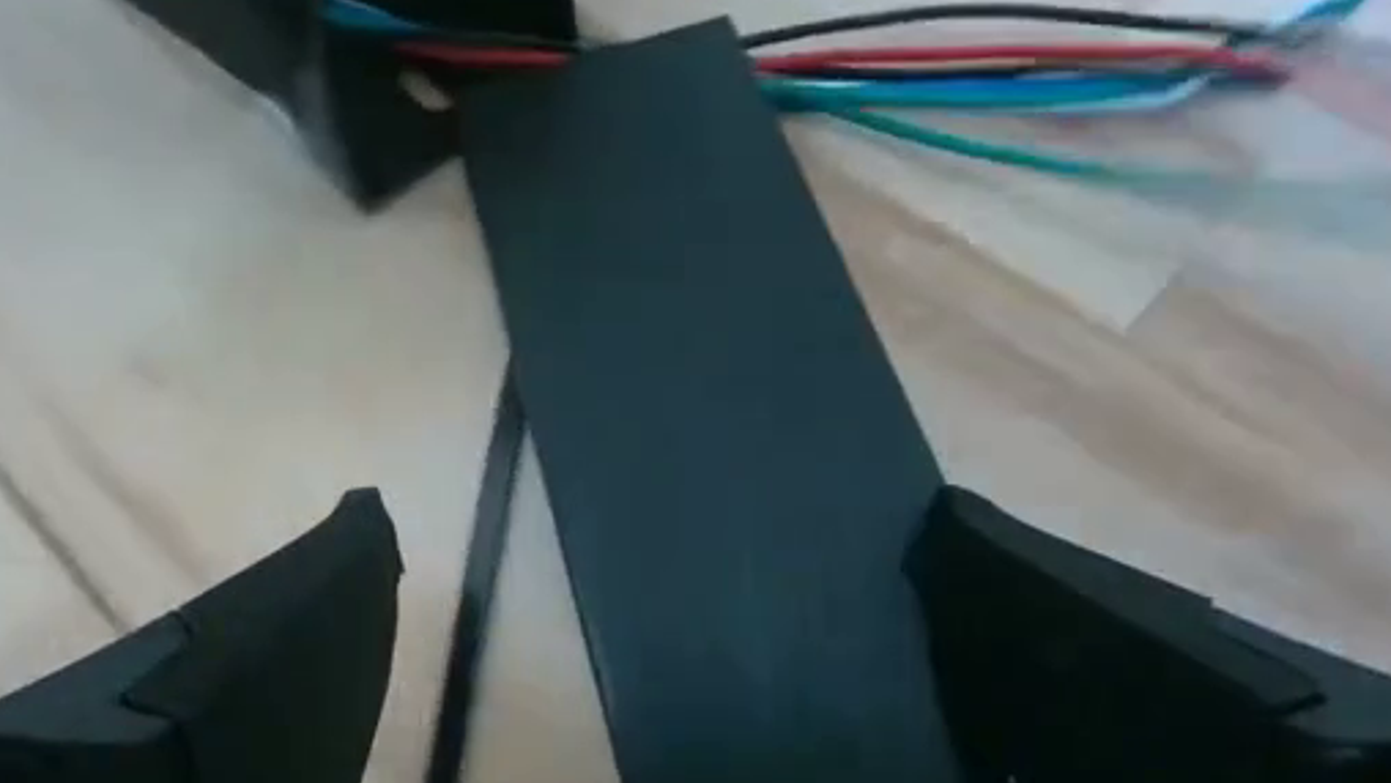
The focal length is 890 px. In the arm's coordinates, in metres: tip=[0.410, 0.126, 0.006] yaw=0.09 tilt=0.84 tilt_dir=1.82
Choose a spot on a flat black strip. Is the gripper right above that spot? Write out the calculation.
Flat black strip: at (696, 414)
Going straight down, the gripper lands at: (684, 547)
Error right in the image ≈ 0.002 m
Error up in the image ≈ 0.018 m
Image right, in the arm's axes = (cos(yaw), sin(yaw)) = (cos(0.09), sin(0.09)) = (0.996, 0.090)
Image up, in the arm's axes = (-sin(yaw), cos(yaw)) = (-0.090, 0.996)
Move = error right × image right + error up × image up = 0.002 × (0.996, 0.090) + 0.018 × (-0.090, 0.996) = (0.000, 0.018) m
Goal = tip + move = (0.410, 0.126) + (0.000, 0.018) = (0.410, 0.144) m
Length of the move = √(0.000² + 0.018²) = 0.018 m
Lined up (within 0.02 m)? 0.018 < 0.02, so yes
